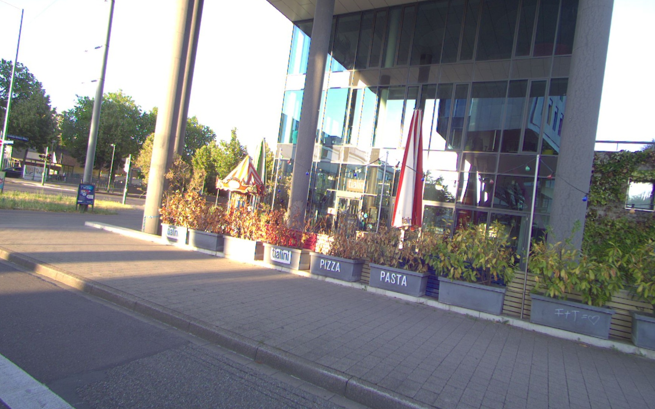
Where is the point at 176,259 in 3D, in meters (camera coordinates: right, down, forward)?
(-3.23, 1.13, 8.04)

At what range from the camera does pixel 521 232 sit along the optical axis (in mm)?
13382

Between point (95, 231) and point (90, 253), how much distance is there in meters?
4.10

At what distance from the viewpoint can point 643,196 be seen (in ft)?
52.2

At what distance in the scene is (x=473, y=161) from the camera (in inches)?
569

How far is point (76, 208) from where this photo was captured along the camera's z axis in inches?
660

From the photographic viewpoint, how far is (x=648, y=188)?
52.0 feet

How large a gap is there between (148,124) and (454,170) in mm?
68413

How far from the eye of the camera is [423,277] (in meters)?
6.37

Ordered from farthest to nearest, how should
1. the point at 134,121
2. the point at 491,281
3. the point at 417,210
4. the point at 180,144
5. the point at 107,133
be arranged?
the point at 134,121 → the point at 107,133 → the point at 180,144 → the point at 417,210 → the point at 491,281

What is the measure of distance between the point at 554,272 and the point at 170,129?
1076cm

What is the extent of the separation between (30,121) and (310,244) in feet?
183

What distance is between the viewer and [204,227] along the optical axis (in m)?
9.14

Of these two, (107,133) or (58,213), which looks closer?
(58,213)

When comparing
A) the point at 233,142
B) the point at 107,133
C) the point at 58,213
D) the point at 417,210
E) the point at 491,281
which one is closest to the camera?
the point at 491,281

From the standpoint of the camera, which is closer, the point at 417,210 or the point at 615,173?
the point at 417,210

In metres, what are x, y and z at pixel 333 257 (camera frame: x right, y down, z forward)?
(0.12, 1.05, 7.69)

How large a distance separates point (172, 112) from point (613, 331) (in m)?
11.8

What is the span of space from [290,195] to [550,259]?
8845 mm

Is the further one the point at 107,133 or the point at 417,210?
the point at 107,133

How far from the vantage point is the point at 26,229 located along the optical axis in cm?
970

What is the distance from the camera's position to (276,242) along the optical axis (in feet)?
28.2

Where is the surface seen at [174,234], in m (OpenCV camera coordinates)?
(-3.99, 0.77, 9.82)
